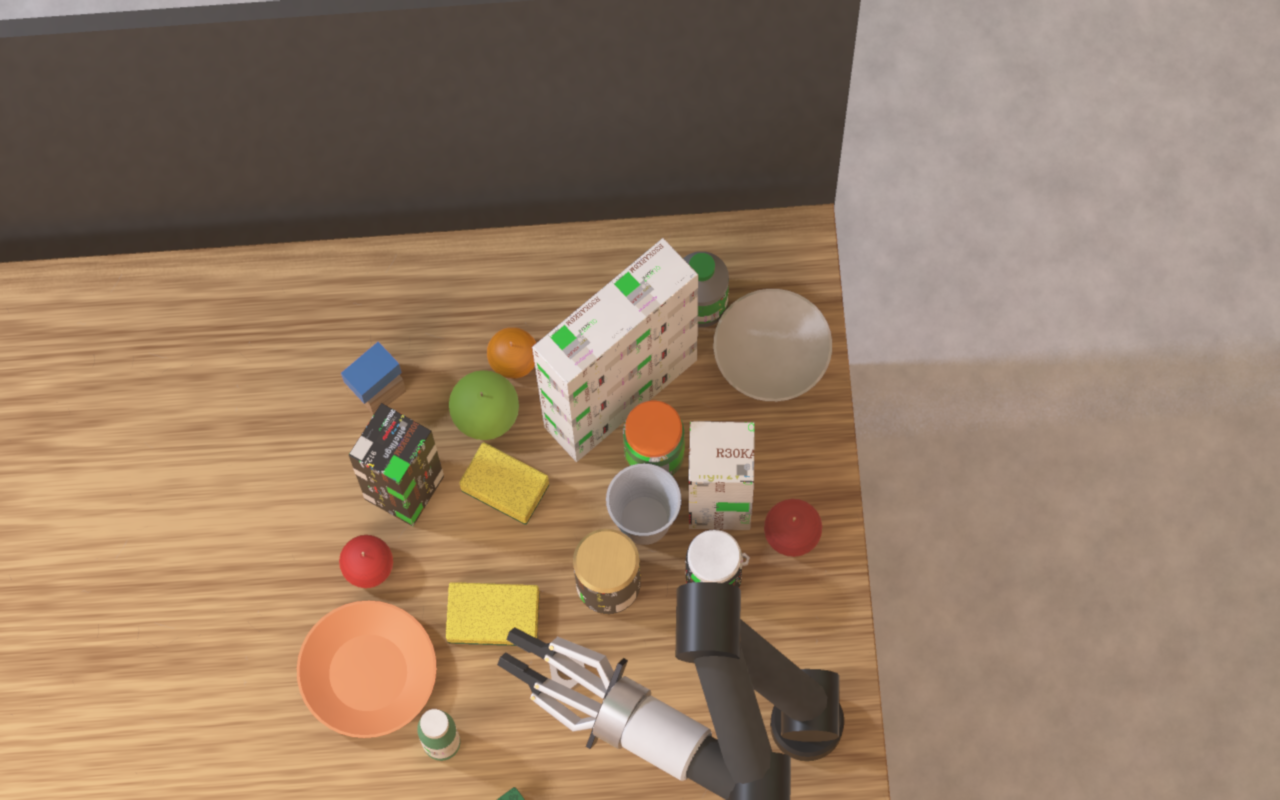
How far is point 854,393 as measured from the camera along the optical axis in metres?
4.456

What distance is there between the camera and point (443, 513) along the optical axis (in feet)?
11.691

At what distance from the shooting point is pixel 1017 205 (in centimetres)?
453.9

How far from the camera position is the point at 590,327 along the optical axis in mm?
3313

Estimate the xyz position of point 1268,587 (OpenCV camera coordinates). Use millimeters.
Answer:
(889, 265, 4361)

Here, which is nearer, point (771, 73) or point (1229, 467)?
point (771, 73)

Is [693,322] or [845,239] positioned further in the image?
[845,239]

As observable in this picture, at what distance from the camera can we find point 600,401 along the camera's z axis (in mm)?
3446

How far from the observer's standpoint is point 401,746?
11.426 ft

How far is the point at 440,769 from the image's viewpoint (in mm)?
3474

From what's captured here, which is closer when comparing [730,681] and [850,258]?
[730,681]

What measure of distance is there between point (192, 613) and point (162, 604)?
3.7cm

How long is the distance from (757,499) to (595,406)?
24.4 centimetres

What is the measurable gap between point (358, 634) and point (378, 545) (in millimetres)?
106

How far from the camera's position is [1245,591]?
4.360 metres

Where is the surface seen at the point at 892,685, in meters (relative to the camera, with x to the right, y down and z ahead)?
(0.354, 0.401, 4.327)

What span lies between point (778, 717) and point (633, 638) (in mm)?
194
